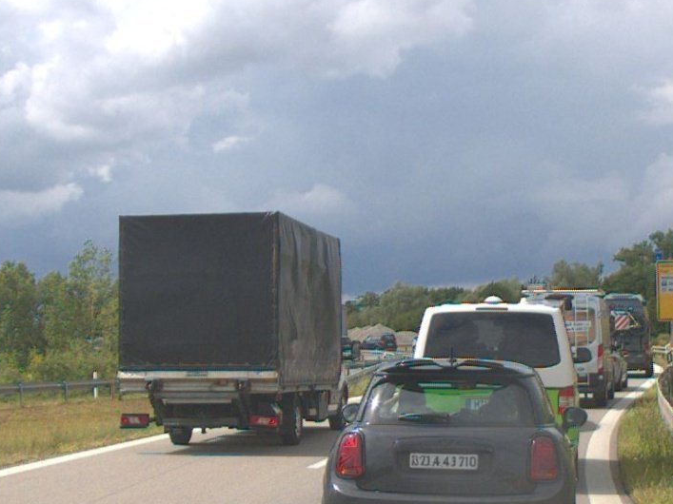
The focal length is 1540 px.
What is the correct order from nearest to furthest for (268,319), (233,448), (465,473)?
(465,473), (268,319), (233,448)

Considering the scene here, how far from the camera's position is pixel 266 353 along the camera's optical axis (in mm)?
20876

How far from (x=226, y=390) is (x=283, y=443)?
2.06 metres

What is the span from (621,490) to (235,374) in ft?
21.3

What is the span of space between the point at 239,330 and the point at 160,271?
1.35 meters

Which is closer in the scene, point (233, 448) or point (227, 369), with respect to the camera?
point (227, 369)

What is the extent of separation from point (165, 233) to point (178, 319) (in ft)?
3.80

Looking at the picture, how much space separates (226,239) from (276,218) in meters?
0.74

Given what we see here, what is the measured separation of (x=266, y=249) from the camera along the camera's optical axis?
2105 centimetres

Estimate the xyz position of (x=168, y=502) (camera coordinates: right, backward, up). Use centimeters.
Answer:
(-163, -1484, -233)

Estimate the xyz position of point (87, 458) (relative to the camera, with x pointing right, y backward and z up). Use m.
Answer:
(-3.38, -20.76, -2.68)

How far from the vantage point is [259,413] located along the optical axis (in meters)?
21.2

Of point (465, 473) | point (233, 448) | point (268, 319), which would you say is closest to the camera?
point (465, 473)

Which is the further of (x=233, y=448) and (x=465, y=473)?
(x=233, y=448)

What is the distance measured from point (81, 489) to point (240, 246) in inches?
216

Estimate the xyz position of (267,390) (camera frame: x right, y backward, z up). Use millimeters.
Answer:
(-949, -20861, -1798)

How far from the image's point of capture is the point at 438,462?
990 centimetres

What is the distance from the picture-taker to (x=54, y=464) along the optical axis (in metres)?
19.7

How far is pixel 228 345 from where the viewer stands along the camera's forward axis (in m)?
21.0

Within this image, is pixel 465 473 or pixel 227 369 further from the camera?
pixel 227 369

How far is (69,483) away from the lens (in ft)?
56.3

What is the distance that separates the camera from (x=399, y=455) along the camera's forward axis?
979 centimetres

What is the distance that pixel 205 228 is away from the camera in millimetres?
21242
